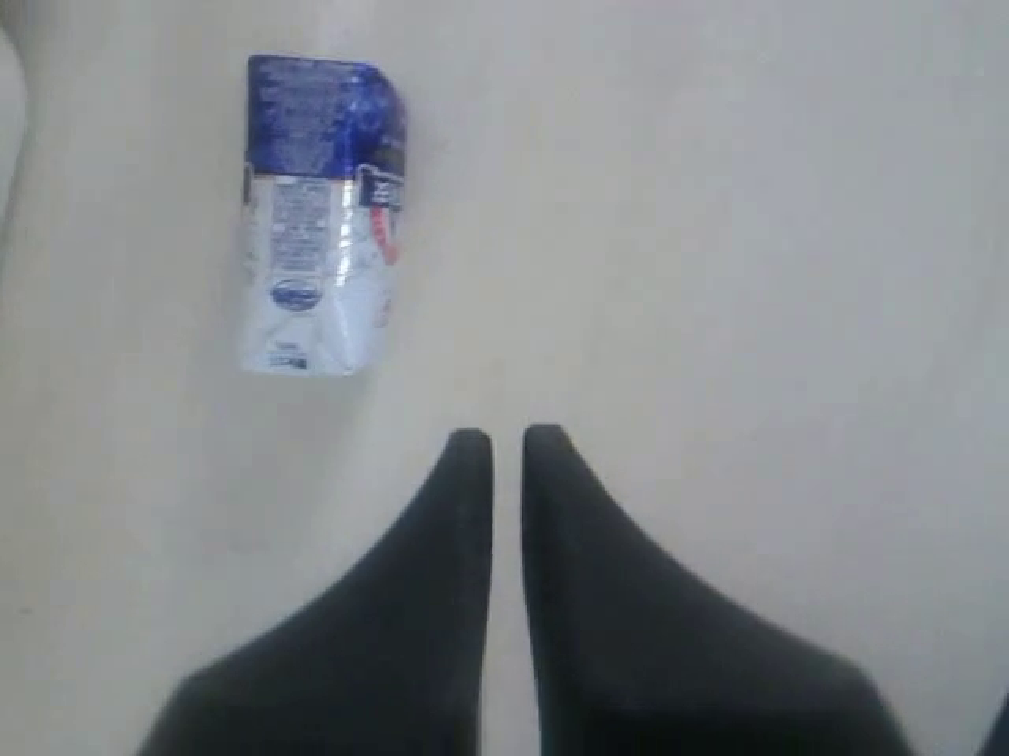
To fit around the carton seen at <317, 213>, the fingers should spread 5 centimetres.
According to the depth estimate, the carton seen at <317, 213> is 25 centimetres from the camera.
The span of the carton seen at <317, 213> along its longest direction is 10 centimetres.
